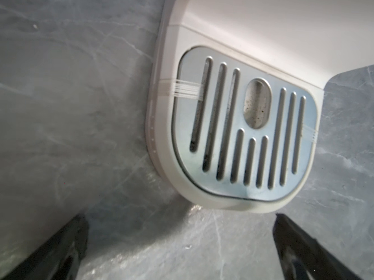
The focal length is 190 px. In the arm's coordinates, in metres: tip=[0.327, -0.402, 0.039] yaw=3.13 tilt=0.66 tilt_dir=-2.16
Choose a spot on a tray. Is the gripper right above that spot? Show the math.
Tray: pixel (242, 132)
Going straight down, the gripper lands at: (168, 208)
Gap right in the picture: about 0.038 m
Gap up in the picture: about 0.042 m
Picture right, in the arm's axes = (cos(yaw), sin(yaw)) = (cos(3.13), sin(3.13)) = (-1.000, 0.012)
Picture up, in the arm's axes = (-sin(yaw), cos(yaw)) = (-0.012, -1.000)
Move = gap right * picture right + gap up * picture up = 0.038 * (-1.000, 0.012) + 0.042 * (-0.012, -1.000) = (-0.039, -0.042) m
Goal = tip + move = (0.327, -0.402) + (-0.039, -0.042) = (0.288, -0.444) m
Length of the move = sqrt((-0.039)^2 + (-0.042)^2) = 0.057 m
Lined up (within 0.02 m)? 0.057 >= 0.02, so no
